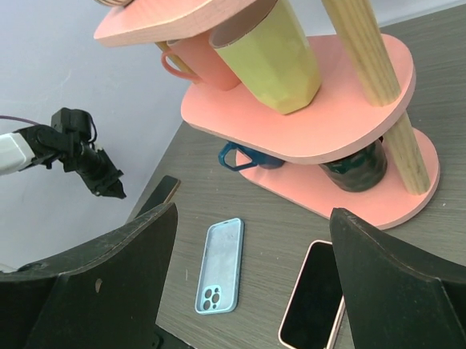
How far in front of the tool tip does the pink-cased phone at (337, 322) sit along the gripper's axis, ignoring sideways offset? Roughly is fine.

1 inch.

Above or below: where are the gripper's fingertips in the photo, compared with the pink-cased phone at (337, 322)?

The gripper's fingertips appear above the pink-cased phone at (337, 322) in the photo.

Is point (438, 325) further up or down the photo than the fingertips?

In the photo, point (438, 325) appears further down.

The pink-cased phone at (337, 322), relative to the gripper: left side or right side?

Right.

